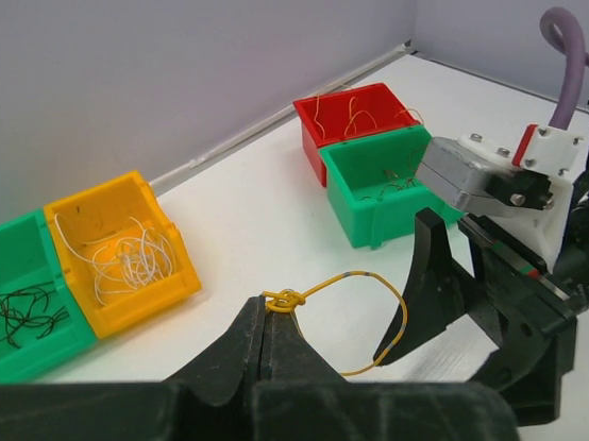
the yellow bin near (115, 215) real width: 12.2 centimetres.
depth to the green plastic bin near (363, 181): 56.6 centimetres.
